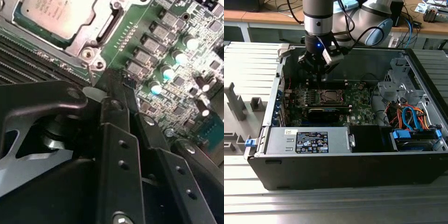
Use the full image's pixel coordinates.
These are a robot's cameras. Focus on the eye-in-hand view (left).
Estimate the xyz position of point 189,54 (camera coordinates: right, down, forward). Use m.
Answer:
(0.056, -0.042, 0.210)

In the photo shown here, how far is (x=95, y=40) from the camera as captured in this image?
0.199 m

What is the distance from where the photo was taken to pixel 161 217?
0.081 metres

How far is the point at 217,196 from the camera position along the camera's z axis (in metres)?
0.103

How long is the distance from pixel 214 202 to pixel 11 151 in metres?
0.071

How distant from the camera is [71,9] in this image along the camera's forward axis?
0.597 ft

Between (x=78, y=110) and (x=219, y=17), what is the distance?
0.140 metres

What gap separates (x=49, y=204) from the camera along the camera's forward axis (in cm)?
6.9

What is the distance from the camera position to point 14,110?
0.283ft

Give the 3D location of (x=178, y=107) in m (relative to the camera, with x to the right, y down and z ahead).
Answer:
(0.053, -0.003, 0.234)

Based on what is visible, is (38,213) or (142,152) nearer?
(38,213)

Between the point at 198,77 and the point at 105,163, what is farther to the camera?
the point at 198,77

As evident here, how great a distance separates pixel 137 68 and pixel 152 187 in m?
0.128

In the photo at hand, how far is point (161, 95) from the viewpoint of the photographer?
8.95 inches

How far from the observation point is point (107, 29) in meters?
0.196

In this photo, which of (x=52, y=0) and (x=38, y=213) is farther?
(x=52, y=0)

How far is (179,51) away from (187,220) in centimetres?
14.9
